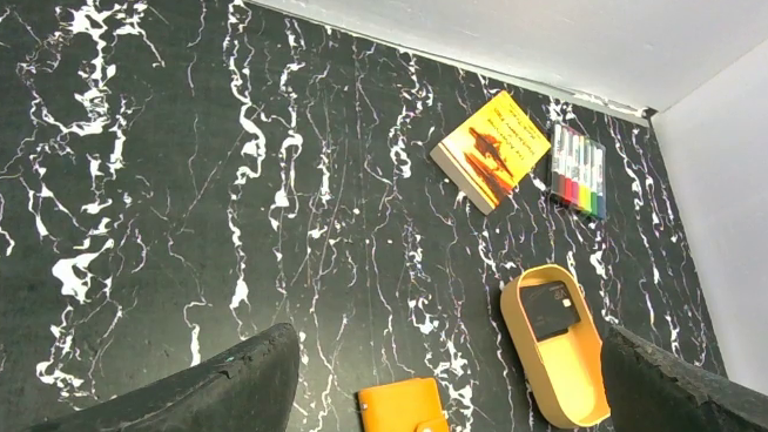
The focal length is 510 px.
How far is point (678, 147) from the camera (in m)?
0.937
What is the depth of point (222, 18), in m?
0.555
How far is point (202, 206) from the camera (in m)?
0.473
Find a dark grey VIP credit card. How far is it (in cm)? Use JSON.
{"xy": [547, 302], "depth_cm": 61.3}
